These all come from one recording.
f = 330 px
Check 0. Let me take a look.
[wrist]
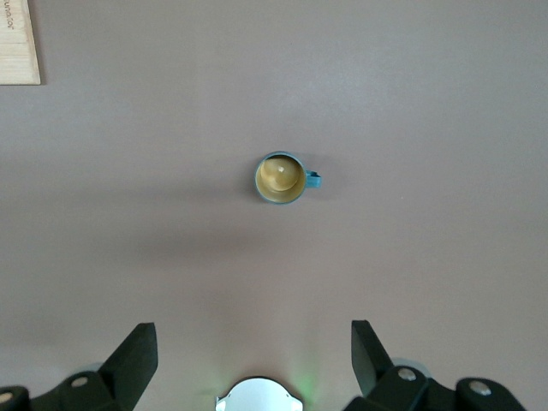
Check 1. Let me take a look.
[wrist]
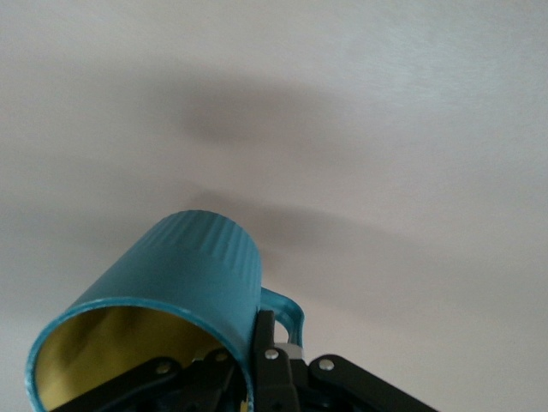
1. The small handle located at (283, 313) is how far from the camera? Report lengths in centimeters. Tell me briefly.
Around 19.2 cm.
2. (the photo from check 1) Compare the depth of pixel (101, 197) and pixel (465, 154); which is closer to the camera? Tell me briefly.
Pixel (465, 154) is in front.
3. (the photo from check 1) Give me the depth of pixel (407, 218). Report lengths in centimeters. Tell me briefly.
Pixel (407, 218) sits about 25.2 cm away.
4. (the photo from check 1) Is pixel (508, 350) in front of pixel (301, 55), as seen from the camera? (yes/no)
No
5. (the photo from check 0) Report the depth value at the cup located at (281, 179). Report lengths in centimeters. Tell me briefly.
Roughly 60.7 cm from the viewpoint.
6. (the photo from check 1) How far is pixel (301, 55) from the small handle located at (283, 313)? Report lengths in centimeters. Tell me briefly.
About 16.6 cm, straight-line.
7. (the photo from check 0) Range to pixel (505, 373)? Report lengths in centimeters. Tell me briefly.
Its depth is about 68.9 cm.
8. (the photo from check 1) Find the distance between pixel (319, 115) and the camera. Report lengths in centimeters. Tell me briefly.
About 23.3 cm from the camera.
